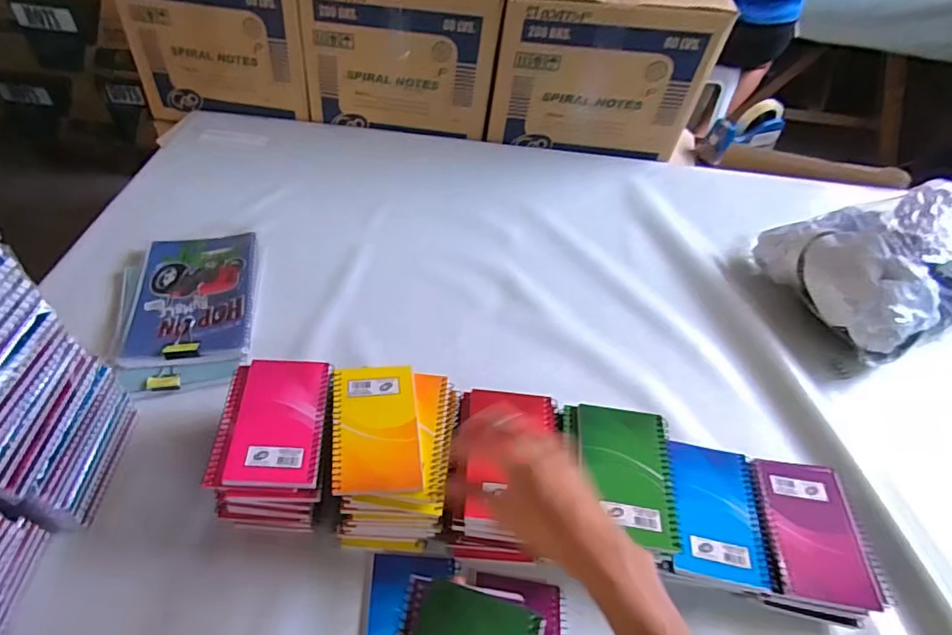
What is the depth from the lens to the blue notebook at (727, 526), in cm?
50.0
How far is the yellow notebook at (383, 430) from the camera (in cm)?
49.0
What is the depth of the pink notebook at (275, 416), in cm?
49.4
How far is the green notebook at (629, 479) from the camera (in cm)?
47.5
